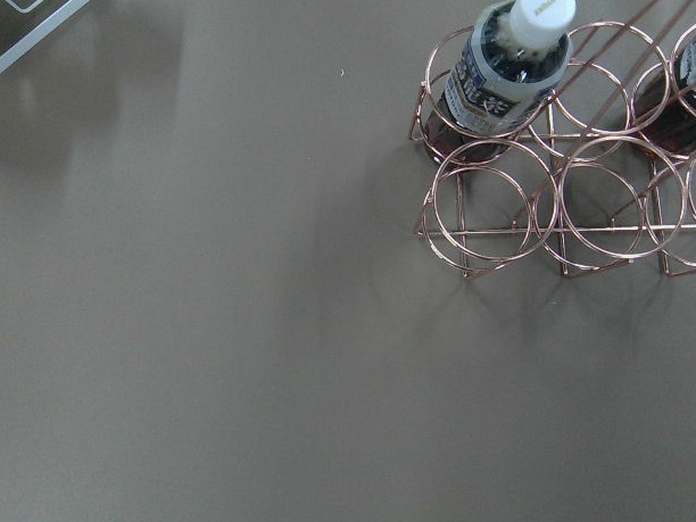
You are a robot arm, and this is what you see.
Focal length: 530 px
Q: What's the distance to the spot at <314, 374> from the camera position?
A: The spot at <314, 374> is at a depth of 456 millimeters.
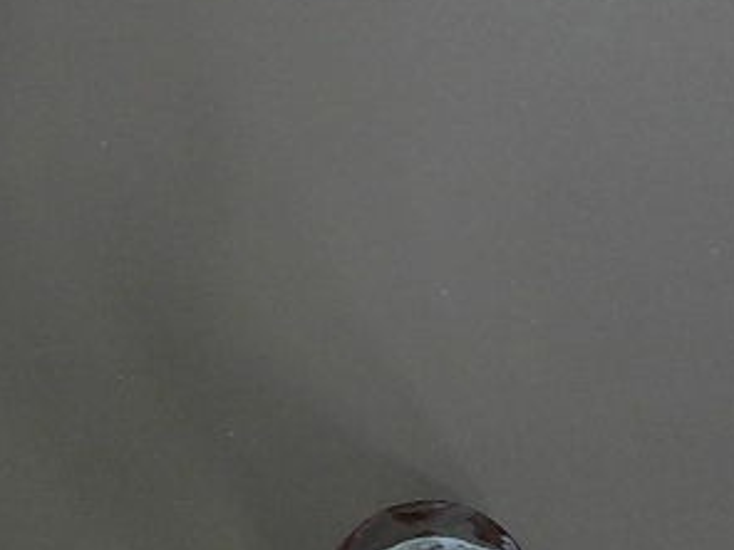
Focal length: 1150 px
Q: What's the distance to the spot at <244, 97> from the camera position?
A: The spot at <244, 97> is at a depth of 388 millimeters.
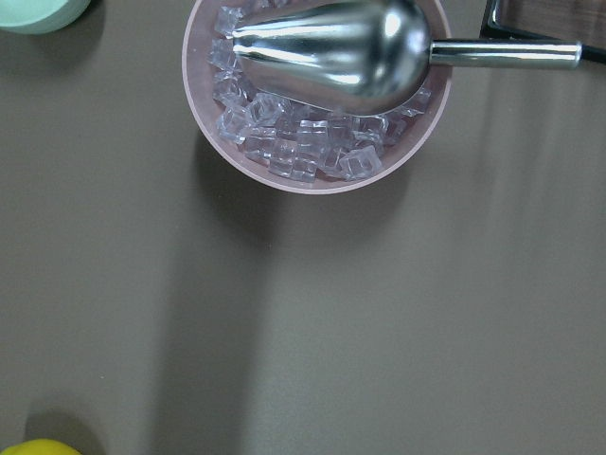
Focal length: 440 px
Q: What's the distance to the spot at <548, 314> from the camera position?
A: The spot at <548, 314> is at a depth of 408 millimeters.
